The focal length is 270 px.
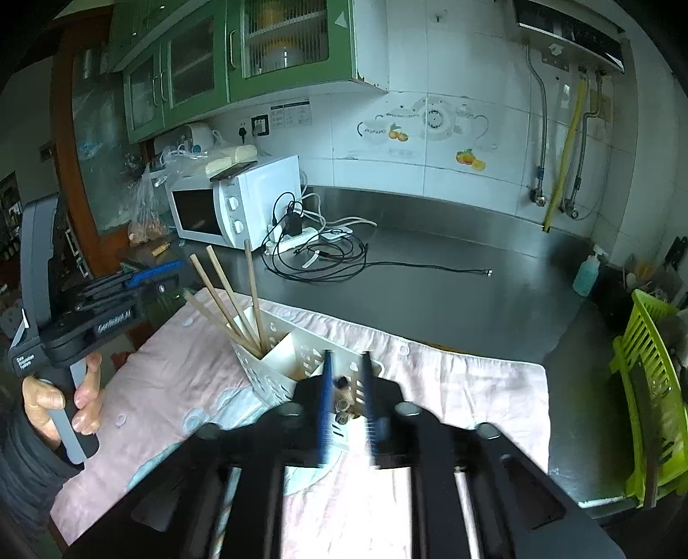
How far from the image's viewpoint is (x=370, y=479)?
0.905ft

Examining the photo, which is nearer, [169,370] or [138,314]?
[138,314]

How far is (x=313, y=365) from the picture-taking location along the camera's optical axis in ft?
1.086

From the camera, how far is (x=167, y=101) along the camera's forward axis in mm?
589

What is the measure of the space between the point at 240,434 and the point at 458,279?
674mm

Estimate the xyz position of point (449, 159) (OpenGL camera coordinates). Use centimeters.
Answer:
(34.0, 42.5, -72.0)

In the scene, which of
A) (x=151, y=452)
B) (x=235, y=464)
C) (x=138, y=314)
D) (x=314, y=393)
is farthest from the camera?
(x=151, y=452)

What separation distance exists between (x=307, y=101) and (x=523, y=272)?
92.1 cm

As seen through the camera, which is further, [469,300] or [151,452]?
[469,300]

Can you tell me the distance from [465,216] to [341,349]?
2.374ft

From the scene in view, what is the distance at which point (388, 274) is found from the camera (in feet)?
2.207

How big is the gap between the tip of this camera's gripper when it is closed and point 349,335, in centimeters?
35.8

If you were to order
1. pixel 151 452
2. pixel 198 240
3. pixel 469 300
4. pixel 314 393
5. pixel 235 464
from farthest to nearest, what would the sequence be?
pixel 198 240, pixel 469 300, pixel 151 452, pixel 314 393, pixel 235 464

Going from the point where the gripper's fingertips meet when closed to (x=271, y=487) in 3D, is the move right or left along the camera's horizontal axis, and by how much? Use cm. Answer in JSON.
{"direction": "left", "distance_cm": 1.6}

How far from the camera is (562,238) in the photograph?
658 millimetres

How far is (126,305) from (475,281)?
0.707 meters

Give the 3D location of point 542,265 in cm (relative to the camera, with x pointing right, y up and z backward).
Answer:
(67.2, 9.2, -70.2)

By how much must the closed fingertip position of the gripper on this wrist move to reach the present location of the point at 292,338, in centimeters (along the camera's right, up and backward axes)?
(-6.5, -2.1, -19.5)

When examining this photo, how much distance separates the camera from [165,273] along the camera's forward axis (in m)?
0.181

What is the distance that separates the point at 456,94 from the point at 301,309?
0.766 metres

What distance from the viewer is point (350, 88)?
0.589m

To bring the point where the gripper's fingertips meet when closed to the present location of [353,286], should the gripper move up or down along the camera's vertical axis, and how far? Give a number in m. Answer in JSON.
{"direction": "up", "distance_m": 0.051}

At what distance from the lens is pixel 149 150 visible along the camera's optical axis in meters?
0.915

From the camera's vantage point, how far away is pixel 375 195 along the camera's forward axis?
34.65 inches

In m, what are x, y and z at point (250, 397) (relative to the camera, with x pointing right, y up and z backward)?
(-0.148, -0.167, -0.381)

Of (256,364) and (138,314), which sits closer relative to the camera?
(138,314)

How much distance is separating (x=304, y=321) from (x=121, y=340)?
170.8 centimetres
